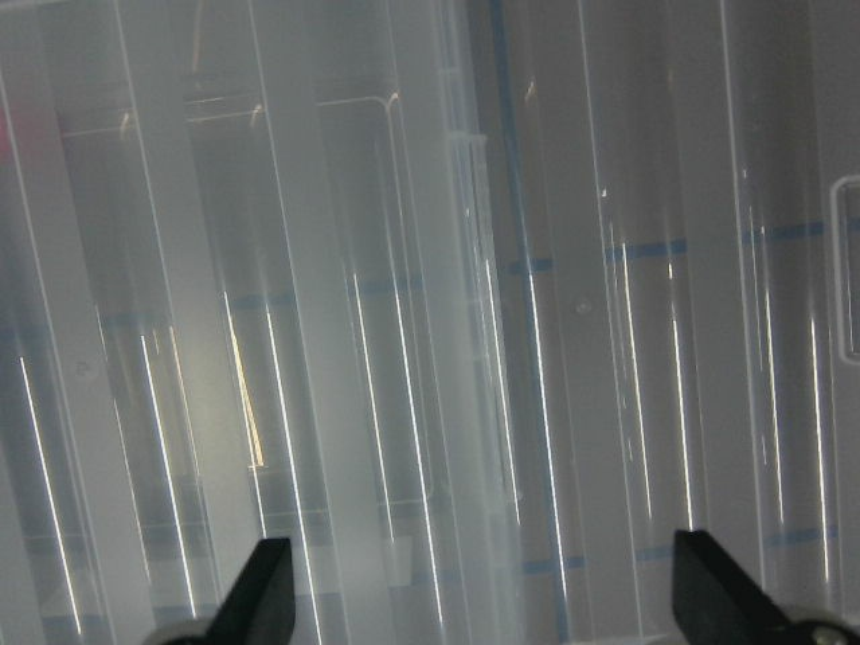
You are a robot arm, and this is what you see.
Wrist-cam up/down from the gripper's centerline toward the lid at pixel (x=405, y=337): Up
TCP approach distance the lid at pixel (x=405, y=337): 25 cm
